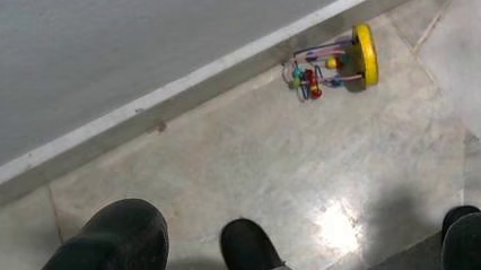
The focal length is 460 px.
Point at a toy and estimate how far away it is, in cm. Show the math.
Pixel: (350, 57)
Endpoints: (282, 74), (375, 52)
Apparent span = √((375 - 282)² + (74 - 52)²) = 96 px
True span ≈ 13.9 cm
Depth = focal length · true span / apparent span = 460 · 13.9 / 96 = 66.6 cm
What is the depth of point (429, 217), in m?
0.674
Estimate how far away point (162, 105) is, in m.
0.588
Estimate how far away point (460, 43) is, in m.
0.704
